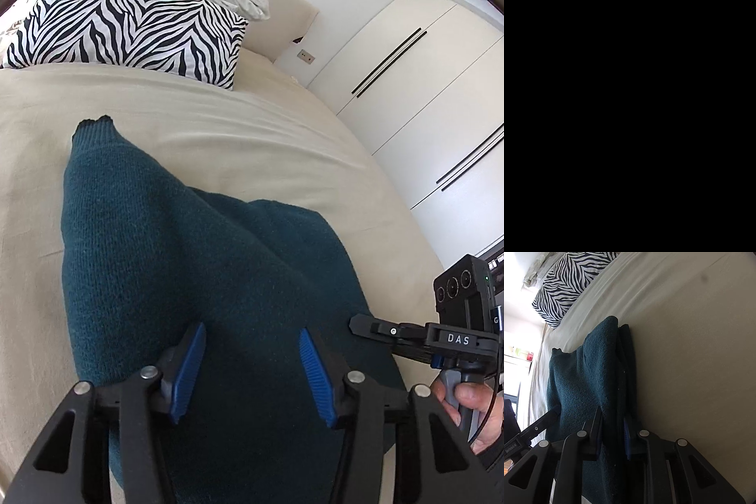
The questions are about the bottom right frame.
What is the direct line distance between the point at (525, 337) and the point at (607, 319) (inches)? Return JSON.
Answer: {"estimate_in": 85.7}
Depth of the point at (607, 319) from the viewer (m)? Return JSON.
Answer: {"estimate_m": 0.152}
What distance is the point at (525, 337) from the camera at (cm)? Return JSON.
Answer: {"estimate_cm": 143.4}
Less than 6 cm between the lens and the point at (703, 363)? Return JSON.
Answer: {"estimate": false}
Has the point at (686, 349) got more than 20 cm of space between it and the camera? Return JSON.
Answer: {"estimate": false}
